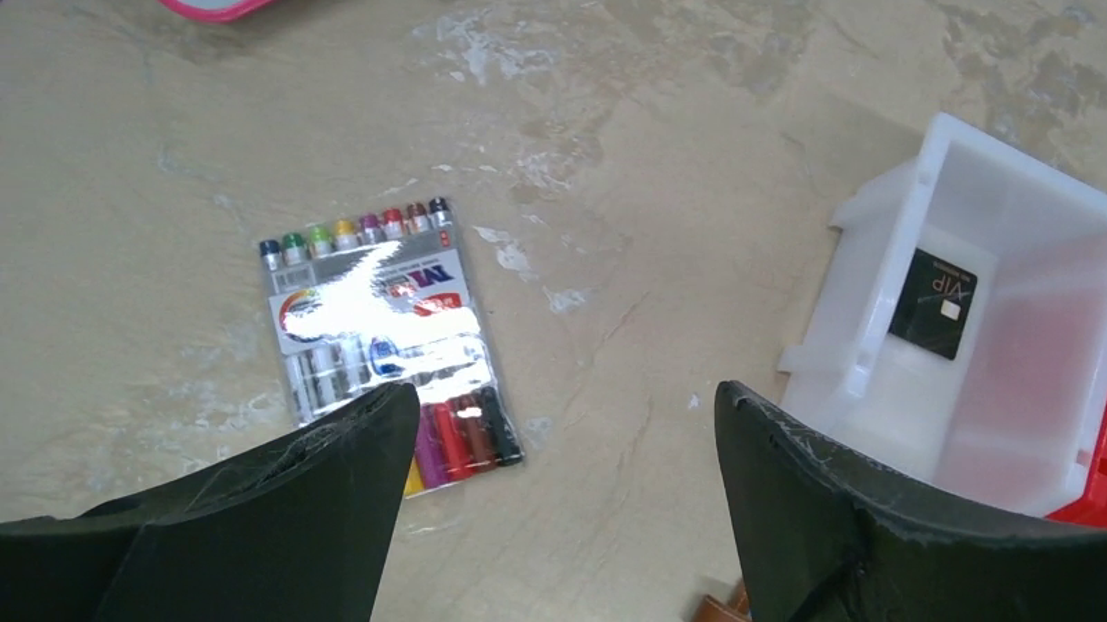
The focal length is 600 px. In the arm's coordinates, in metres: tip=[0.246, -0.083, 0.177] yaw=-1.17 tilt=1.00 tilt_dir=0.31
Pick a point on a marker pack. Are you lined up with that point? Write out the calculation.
Marker pack: at (372, 304)
Going straight down, the gripper lands at: (534, 396)
Error right in the picture ≈ -0.080 m
Error up in the picture ≈ 0.045 m
Picture right, in the arm's axes = (cos(yaw), sin(yaw)) = (cos(-1.17), sin(-1.17)) = (0.390, -0.921)
Picture up, in the arm's axes = (-sin(yaw), cos(yaw)) = (0.921, 0.390)
Move = error right × picture right + error up × picture up = -0.080 × (0.390, -0.921) + 0.045 × (0.921, 0.390) = (0.010, 0.091) m
Target = tip + move = (0.246, -0.083) + (0.010, 0.091) = (0.256, 0.008) m
Length of the move = √(0.010² + 0.091²) = 0.092 m
Lined up (within 0.02 m)? 0.092 ≥ 0.02, so no
